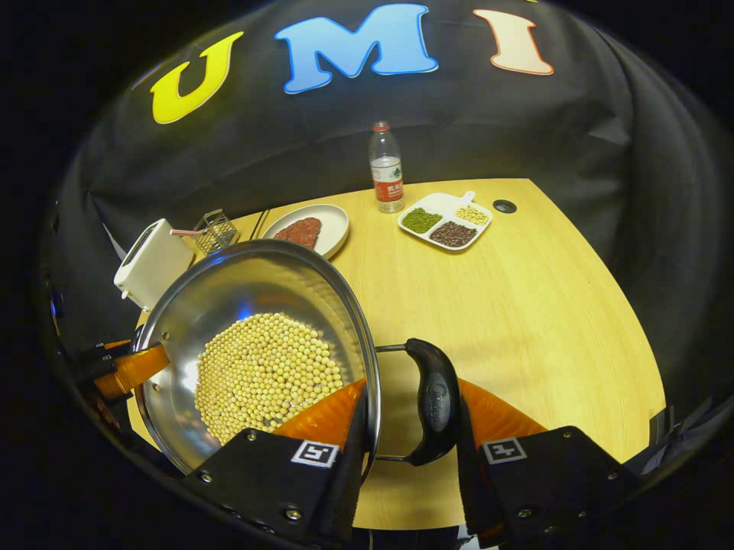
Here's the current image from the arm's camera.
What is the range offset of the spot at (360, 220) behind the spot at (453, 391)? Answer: 44.0 cm
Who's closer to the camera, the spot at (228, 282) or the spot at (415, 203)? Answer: the spot at (228, 282)
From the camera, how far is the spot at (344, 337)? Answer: 17.6 cm
